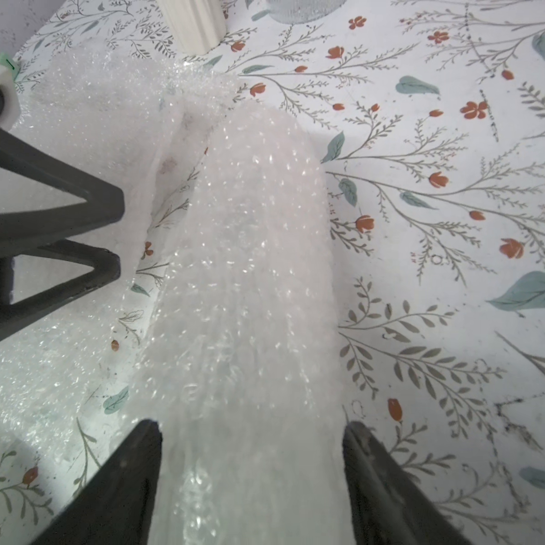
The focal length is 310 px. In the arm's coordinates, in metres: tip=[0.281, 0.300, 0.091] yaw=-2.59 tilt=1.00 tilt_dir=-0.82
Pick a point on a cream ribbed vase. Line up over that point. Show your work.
Cream ribbed vase: pixel (196, 19)
Spot straight below the gripper: (295, 444)
Error right in the image ~ -0.069 m
Error up in the image ~ 0.344 m
Image right, in the arm's axes = (cos(yaw), sin(yaw)) = (cos(-2.59), sin(-2.59)) = (-0.852, -0.524)
Image up, in the arm's axes = (-sin(yaw), cos(yaw)) = (0.524, -0.852)
Move = error right * image right + error up * image up = -0.069 * (-0.852, -0.524) + 0.344 * (0.524, -0.852) = (0.239, -0.257) m
Goal = tip + move = (0.281, 0.300) + (0.239, -0.257) = (0.520, 0.043) m
Length of the move = sqrt(0.239**2 + (-0.257)**2) = 0.351 m
Lined up before moving (within 0.02 m)? 0.351 >= 0.02, so no
